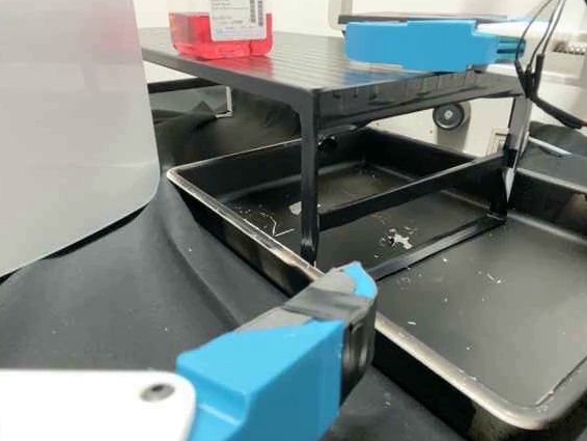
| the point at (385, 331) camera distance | 24.6 cm |
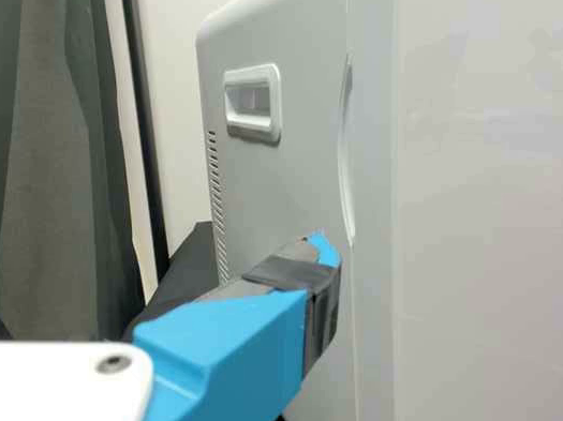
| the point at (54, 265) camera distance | 67.1 cm |
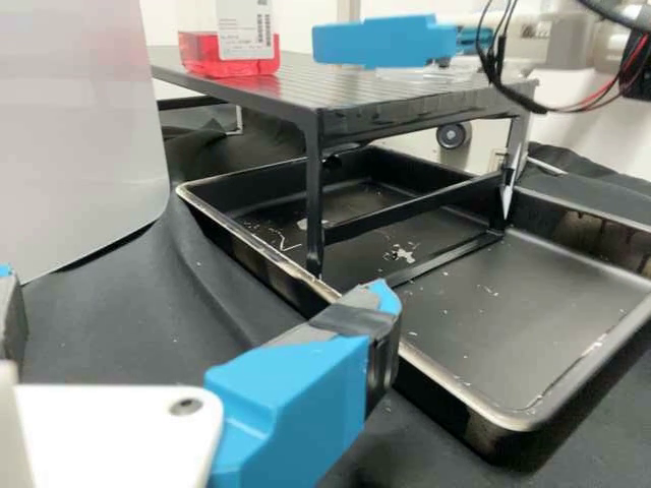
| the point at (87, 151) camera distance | 38.5 cm |
